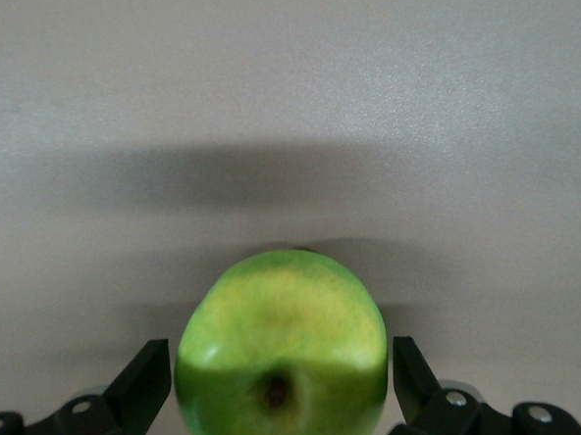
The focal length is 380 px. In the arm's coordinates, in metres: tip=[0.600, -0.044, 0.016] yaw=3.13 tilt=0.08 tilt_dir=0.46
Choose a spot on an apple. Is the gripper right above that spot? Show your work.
Apple: at (281, 362)
Going straight down, the gripper lands at: (281, 345)
Offset right in the picture ≈ 0.006 m
Offset up in the picture ≈ 0.018 m, ignoring height (the point only appears below the landing spot because of the viewpoint)
Picture right, in the arm's axes = (cos(yaw), sin(yaw)) = (cos(3.13), sin(3.13)) = (-1.000, 0.012)
Picture up, in the arm's axes = (-sin(yaw), cos(yaw)) = (-0.012, -1.000)
Move = offset right · picture right + offset up · picture up = 0.006 · (-1.000, 0.012) + 0.018 · (-0.012, -1.000) = (-0.006, -0.018) m
Goal = tip + move = (0.600, -0.044) + (-0.006, -0.018) = (0.594, -0.062) m
Length of the move = √((-0.006)² + (-0.018)²) = 0.019 m
Lined up (within 0.02 m)? 0.019 < 0.02, so yes
